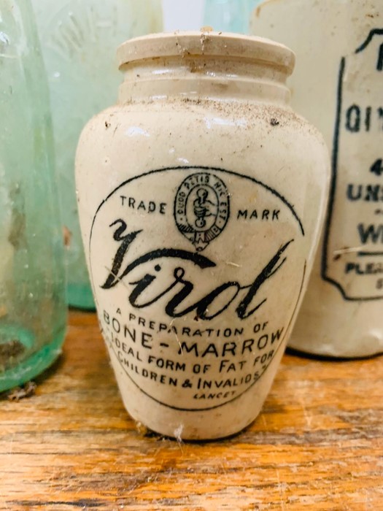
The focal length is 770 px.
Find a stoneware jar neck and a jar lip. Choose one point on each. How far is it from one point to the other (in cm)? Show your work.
Stoneware jar neck: pixel (204, 68), depth ≈ 22.9 cm
Jar lip: pixel (207, 48), depth ≈ 22.6 cm
Gap in the image plane ≈ 0.5 cm
Depth gap = 22.9 − 22.6 = 0.3 cm
Distance = √(gap in the image plane² + depth gap²) = √(0.5² + 0.3²) = 0.6 cm
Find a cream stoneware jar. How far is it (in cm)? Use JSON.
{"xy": [199, 228], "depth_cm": 22.4}
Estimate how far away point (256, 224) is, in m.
0.226
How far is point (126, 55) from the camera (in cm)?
23.7
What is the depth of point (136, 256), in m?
0.232
